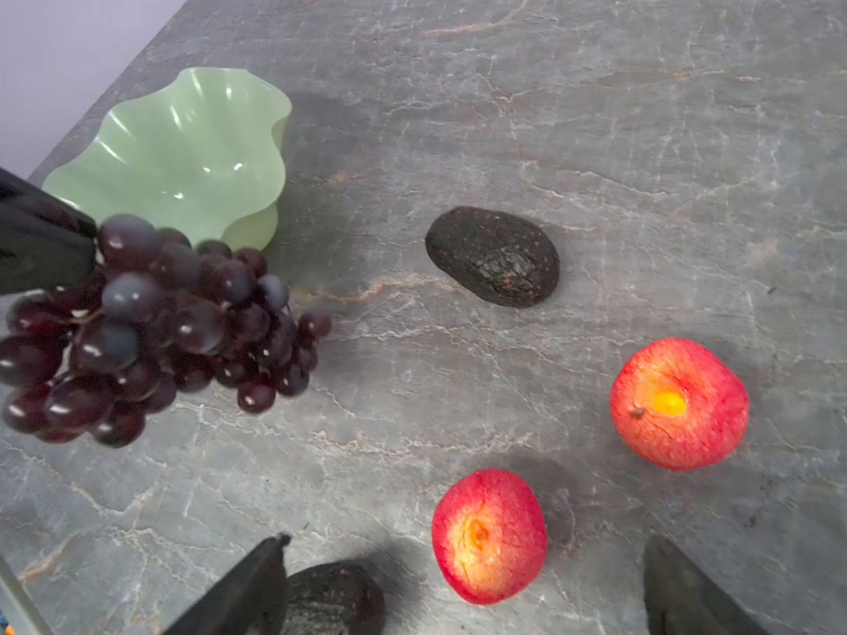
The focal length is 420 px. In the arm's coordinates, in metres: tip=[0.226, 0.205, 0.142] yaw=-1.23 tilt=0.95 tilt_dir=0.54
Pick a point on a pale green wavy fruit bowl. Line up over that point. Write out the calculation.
Pale green wavy fruit bowl: at (183, 162)
Spot straight below the gripper: (512, 552)
Error right in the picture ≈ -0.286 m
Error up in the picture ≈ 0.294 m
Picture right, in the arm's axes = (cos(yaw), sin(yaw)) = (cos(-1.23), sin(-1.23)) = (0.334, -0.942)
Picture up, in the arm's axes = (-sin(yaw), cos(yaw)) = (0.942, 0.334)
Move = error right * picture right + error up * picture up = -0.286 * (0.334, -0.942) + 0.294 * (0.942, 0.334) = (0.181, 0.368) m
New position = tip + move = (0.226, 0.205) + (0.181, 0.368) = (0.407, 0.573) m
Length of the move = sqrt(0.181^2 + 0.368^2) = 0.410 m
Lined up already (within 0.02 m)? 0.410 >= 0.02, so no
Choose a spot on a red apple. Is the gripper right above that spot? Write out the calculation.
Red apple: at (676, 398)
Spot straight below the gripper: (512, 552)
Error right in the picture ≈ 0.073 m
Error up in the picture ≈ 0.055 m
Picture right, in the arm's axes = (cos(yaw), sin(yaw)) = (cos(-1.23), sin(-1.23)) = (0.334, -0.942)
Picture up, in the arm's axes = (-sin(yaw), cos(yaw)) = (0.942, 0.334)
Move = error right * picture right + error up * picture up = 0.073 * (0.334, -0.942) + 0.055 * (0.942, 0.334) = (0.076, -0.050) m
New position = tip + move = (0.226, 0.205) + (0.076, -0.050) = (0.302, 0.155) m
Length of the move = sqrt(0.076^2 + (-0.050)^2) = 0.091 m
Lined up (within 0.02 m)? 0.091 >= 0.02, so no
